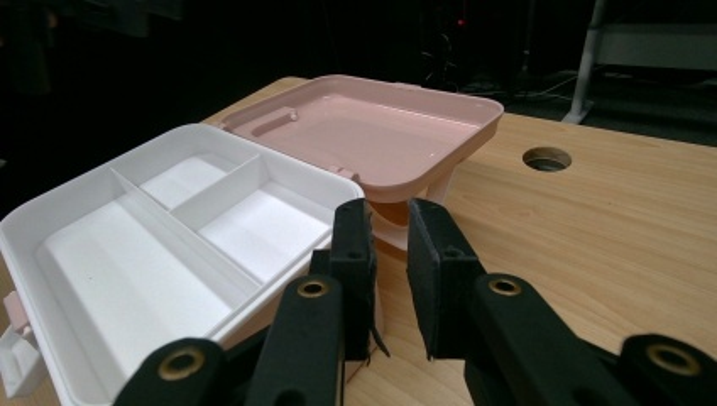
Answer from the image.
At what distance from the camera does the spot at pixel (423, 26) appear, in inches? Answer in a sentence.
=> The camera depth at the spot at pixel (423, 26) is 70.5 inches.
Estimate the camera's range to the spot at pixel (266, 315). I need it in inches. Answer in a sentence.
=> Along the camera's viewing axis, the spot at pixel (266, 315) is 6.4 inches out.
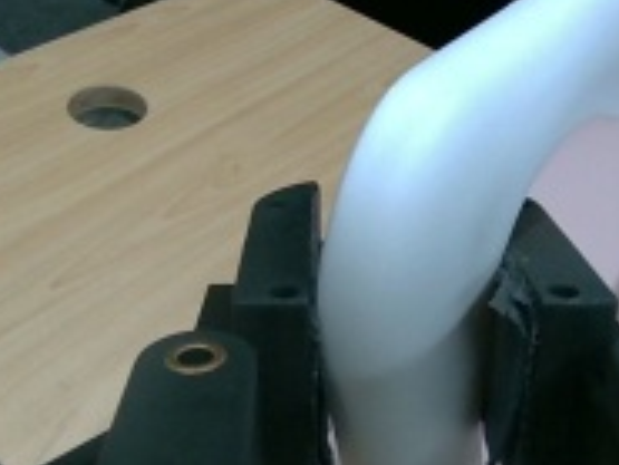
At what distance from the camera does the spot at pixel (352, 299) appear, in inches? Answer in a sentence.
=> The camera depth at the spot at pixel (352, 299) is 3.4 inches.
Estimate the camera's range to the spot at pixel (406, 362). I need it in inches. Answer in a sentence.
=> Along the camera's viewing axis, the spot at pixel (406, 362) is 3.5 inches out.
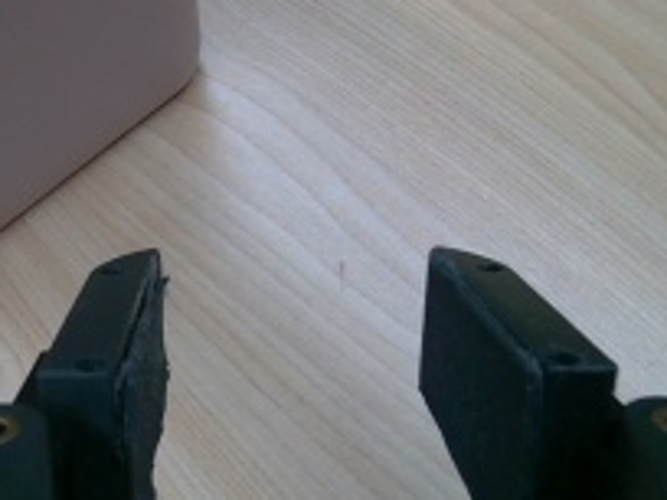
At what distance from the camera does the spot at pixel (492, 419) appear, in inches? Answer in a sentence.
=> The camera depth at the spot at pixel (492, 419) is 3.3 inches.
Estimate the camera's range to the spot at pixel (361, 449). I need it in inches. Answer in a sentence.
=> Along the camera's viewing axis, the spot at pixel (361, 449) is 8.3 inches out.
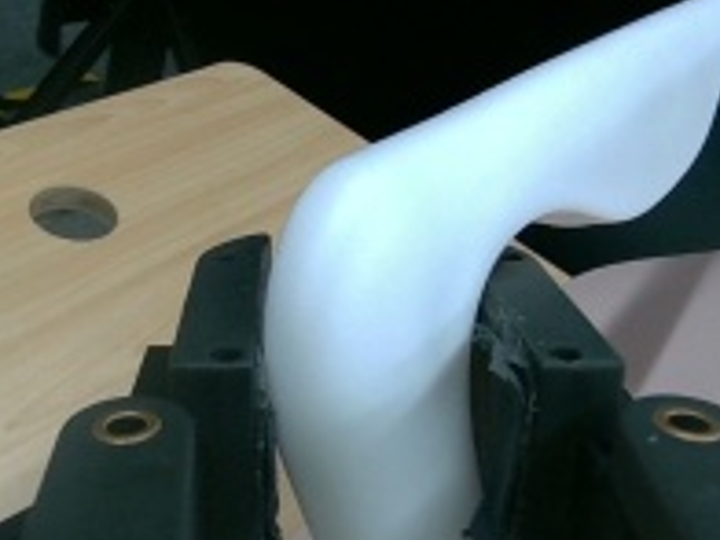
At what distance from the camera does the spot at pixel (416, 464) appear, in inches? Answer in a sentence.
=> The camera depth at the spot at pixel (416, 464) is 3.6 inches.
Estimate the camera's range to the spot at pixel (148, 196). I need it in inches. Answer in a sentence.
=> Along the camera's viewing axis, the spot at pixel (148, 196) is 19.2 inches out.
